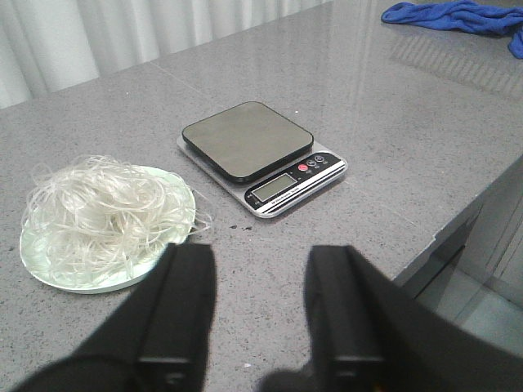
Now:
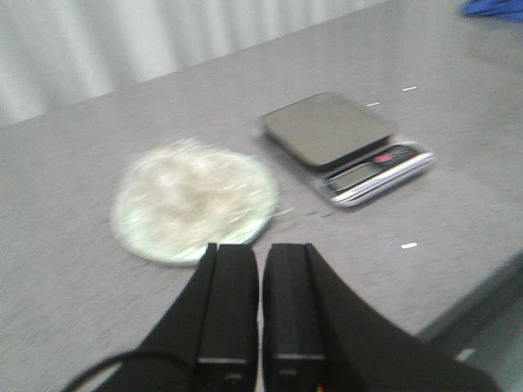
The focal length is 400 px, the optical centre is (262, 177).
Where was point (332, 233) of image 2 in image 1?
[252, 246]
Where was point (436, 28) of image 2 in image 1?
[358, 34]
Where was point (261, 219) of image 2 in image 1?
[180, 237]
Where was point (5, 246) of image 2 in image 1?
out of view
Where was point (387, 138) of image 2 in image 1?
[307, 147]
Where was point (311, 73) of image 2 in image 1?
[238, 80]
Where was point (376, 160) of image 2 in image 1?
[296, 170]
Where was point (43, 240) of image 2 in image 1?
out of view
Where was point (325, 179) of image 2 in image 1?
[246, 191]
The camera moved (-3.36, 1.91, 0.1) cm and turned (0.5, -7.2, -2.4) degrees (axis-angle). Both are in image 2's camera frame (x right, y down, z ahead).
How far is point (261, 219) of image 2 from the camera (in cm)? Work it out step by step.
Same point in image 1: (180, 237)
Lens distortion: small
With the camera's turn undone = (180, 237) rotated by (-0.5, 7.2, 2.4) degrees = (229, 237)
Parallax in x = 229 - 261 = -32 px
Pixels from centre = 229 - 262 = -33 px
Depth = (focal length * move right - pixels from centre * move ahead) / parallax = (400 * (-3.36) - (-33) * 0.1) / (-32) = (-1344 - (-3.3)) / (-32) = -1340.7 / (-32) = 41.9 cm
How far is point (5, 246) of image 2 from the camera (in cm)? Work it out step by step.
Same point in image 1: out of view, so can't triangulate
Depth by eye: about 45.7 cm
